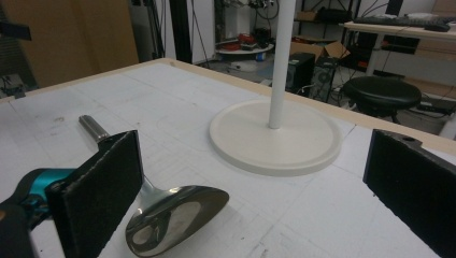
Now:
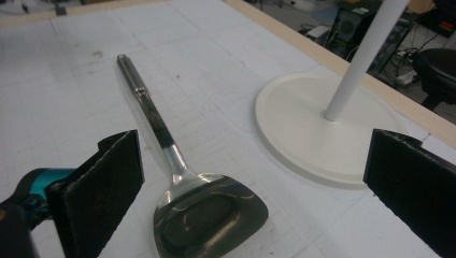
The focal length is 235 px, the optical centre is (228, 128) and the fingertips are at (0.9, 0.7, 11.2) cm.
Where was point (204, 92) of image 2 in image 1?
[164, 130]
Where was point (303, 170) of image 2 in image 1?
[259, 168]
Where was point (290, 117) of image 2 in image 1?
[241, 133]
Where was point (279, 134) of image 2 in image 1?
[233, 146]
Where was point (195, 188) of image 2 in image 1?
[164, 198]
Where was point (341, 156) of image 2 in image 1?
[289, 151]
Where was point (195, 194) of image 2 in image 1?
[165, 203]
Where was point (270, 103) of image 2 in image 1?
[222, 126]
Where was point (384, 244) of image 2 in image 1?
[338, 208]
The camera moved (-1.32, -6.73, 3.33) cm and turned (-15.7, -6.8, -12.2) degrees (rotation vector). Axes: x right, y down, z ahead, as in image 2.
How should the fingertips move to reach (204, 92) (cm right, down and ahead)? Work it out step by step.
Same point in image 1: (164, 130)
Lens distortion: small
With the camera's turn undone = (164, 130) rotated by (15.7, 6.8, 12.2) degrees = (199, 54)
Shift in y = 54 - 92 = -38 px
Pixels from centre = 54 - 128 = -74 px
Depth = (focal length × move down - pixels from centre × move ahead) / shift = (235 × (-6.73) - (-74) × 3.33) / (-38) = (-1581.55 - (-246.42)) / (-38) = -1335.13 / (-38) = 35.1 cm
Right of the camera = (x - centre x) × depth / focal length = (204 - 228) × 35.1 / 235 = -3.6 cm
Down from the camera = (y - centre y) × depth / focal length = (92 - 128) × 35.1 / 235 = -5.4 cm
Offset = (right, down, depth) - fingertips = (-3.6, -5.4, 35.1) - (0.9, 0.7, 11.2) = (-4.5, -6.1, 23.9) cm
Would closing now pinch that exact spot? no
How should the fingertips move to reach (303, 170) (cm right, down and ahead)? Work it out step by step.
Same point in image 1: (259, 168)
Lens distortion: small
With the camera's turn undone = (259, 168) rotated by (15.7, 6.8, 12.2) degrees = (285, 112)
Shift in y = 112 - 170 = -58 px
Pixels from centre = 112 - 128 = -16 px
Depth = (focal length × move down - pixels from centre × move ahead) / shift = (235 × (-6.73) - (-16) × 3.33) / (-58) = (-1581.55 - (-53.28)) / (-58) = -1528.27 / (-58) = 26.3 cm
Right of the camera = (x - centre x) × depth / focal length = (303 - 228) × 26.3 / 235 = 8.4 cm
Down from the camera = (y - centre y) × depth / focal length = (170 - 128) × 26.3 / 235 = 4.7 cm
Offset = (right, down, depth) - fingertips = (8.4, 4.7, 26.3) - (0.9, 0.7, 11.2) = (7.5, 4.0, 15.1) cm
Would closing now pinch that exact spot? no
